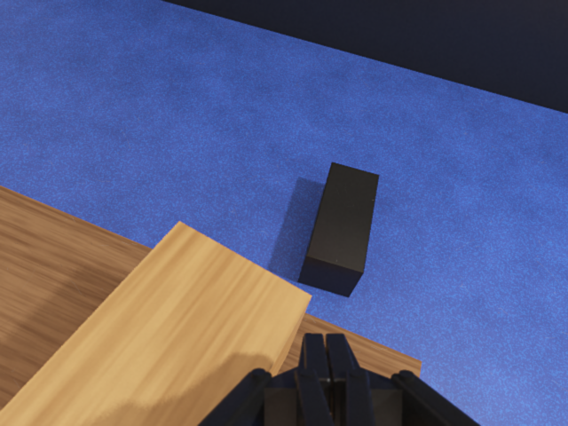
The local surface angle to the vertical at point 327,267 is 0°.
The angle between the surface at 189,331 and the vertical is 90°.
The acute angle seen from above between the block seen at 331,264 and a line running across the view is 75°.
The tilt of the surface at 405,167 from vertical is 90°.
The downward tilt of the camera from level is 53°.
